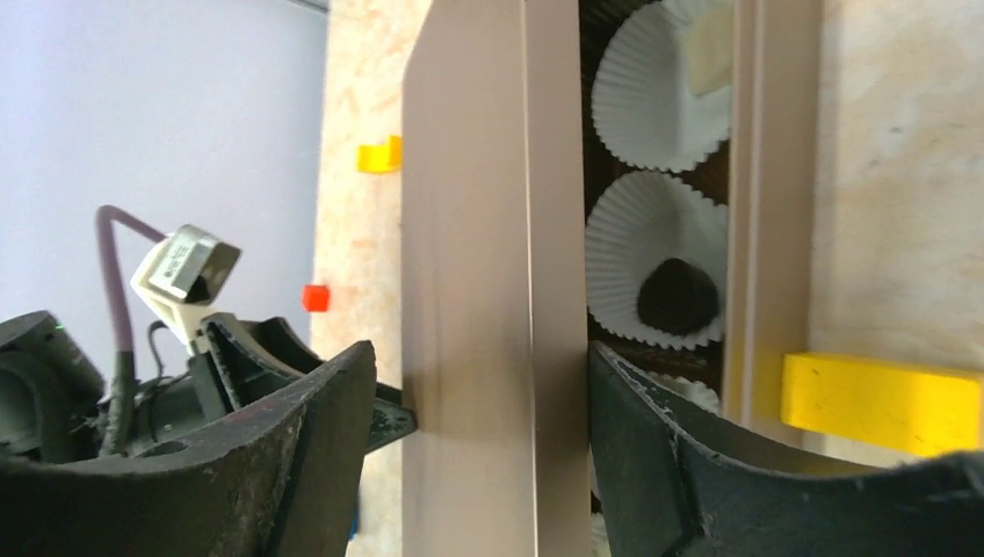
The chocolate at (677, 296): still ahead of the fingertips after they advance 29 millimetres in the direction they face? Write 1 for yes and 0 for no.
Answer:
1
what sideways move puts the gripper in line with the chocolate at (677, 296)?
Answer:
right by 82 millimetres
